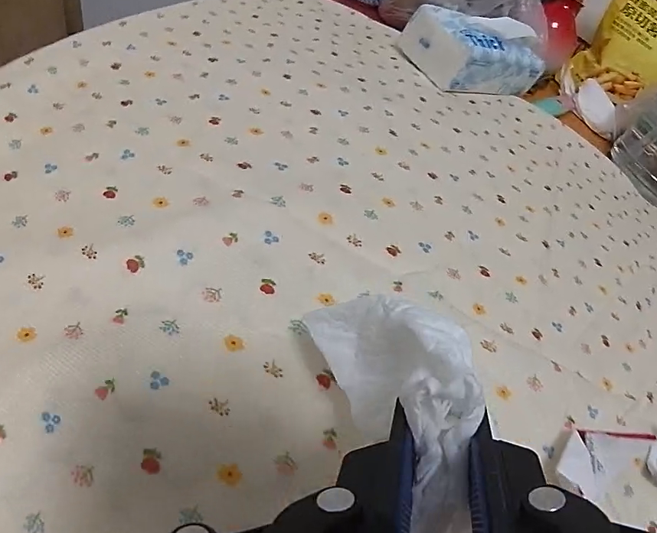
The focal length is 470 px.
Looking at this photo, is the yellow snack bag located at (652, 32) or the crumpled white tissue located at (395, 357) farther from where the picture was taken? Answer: the yellow snack bag
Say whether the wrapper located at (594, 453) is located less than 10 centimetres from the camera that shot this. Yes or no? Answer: no
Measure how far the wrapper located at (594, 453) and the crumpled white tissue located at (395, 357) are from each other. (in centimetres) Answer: 11.7 centimetres
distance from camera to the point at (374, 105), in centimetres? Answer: 33.9 centimetres
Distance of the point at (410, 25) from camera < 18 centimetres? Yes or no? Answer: no
